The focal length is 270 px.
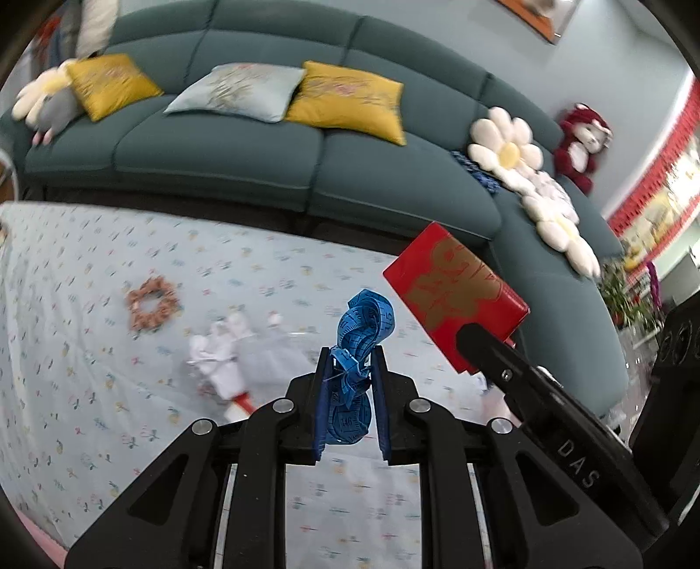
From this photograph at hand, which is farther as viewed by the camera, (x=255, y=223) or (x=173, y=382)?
(x=255, y=223)

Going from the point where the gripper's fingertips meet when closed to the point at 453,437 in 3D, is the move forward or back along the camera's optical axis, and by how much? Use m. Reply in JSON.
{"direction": "back", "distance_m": 0.069}

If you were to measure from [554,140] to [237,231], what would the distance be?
188.0 centimetres

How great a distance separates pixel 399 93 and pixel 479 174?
49.9 cm

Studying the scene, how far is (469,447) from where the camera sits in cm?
6.2

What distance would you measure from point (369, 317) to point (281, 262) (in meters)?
0.299

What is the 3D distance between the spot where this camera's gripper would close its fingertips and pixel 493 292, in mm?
93

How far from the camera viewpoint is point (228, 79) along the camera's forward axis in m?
0.651

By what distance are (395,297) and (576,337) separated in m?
0.667

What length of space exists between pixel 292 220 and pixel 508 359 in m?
0.933

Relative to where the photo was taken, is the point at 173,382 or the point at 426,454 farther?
the point at 173,382

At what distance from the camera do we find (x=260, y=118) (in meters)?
0.710

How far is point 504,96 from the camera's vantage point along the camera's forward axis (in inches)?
40.52

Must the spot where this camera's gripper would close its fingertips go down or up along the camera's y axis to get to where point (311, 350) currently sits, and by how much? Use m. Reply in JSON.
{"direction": "down", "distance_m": 0.049}

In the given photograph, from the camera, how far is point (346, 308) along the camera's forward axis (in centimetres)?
38.7

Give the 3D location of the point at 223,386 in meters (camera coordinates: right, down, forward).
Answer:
(-0.130, 0.104, 0.239)

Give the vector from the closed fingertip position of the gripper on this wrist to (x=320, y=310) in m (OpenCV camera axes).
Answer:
(-0.042, 0.002, 0.240)

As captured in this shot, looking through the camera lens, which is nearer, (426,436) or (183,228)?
(426,436)

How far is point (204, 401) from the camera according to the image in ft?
0.823

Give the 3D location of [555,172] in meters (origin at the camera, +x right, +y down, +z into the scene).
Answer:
(1.335, -0.731, 1.272)

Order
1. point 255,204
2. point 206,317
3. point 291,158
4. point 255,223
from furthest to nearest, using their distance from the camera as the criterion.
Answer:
point 255,223
point 255,204
point 291,158
point 206,317

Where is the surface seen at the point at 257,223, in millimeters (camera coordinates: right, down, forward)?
(-336, -217, 911)

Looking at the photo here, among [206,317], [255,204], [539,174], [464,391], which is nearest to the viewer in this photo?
[206,317]

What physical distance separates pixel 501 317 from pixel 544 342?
0.687 m

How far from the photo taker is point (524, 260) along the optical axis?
785 millimetres

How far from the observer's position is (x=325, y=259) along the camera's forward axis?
1.409ft

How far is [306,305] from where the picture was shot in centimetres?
36.9
